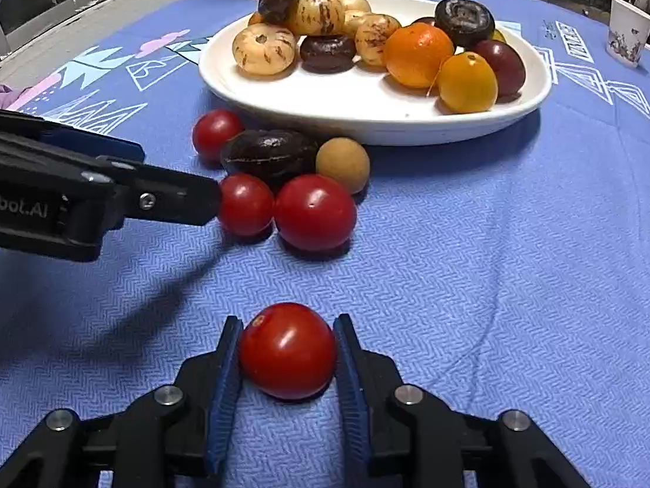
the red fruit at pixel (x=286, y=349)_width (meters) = 0.031
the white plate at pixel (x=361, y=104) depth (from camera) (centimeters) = 21.3
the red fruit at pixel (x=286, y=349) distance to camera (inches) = 4.1
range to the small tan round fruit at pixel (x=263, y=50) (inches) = 9.1
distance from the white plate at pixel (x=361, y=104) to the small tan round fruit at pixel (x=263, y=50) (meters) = 0.081
